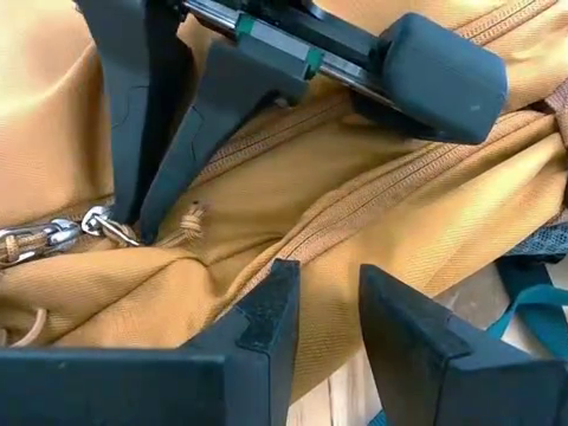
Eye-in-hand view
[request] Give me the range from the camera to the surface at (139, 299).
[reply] approx. 13.2cm
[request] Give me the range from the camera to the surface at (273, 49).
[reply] approx. 10.9cm
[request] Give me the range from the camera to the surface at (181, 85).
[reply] approx. 13.7cm
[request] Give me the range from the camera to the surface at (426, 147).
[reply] approx. 14.7cm
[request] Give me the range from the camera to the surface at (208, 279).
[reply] approx. 14.0cm
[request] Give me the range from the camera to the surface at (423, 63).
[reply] approx. 10.0cm
